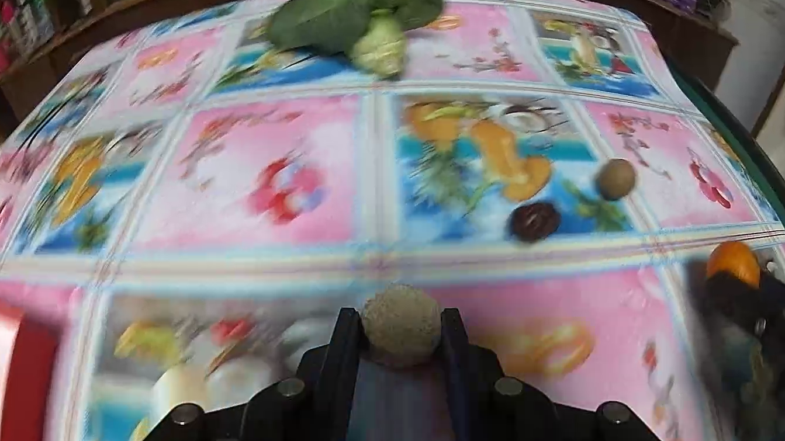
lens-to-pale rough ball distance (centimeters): 11
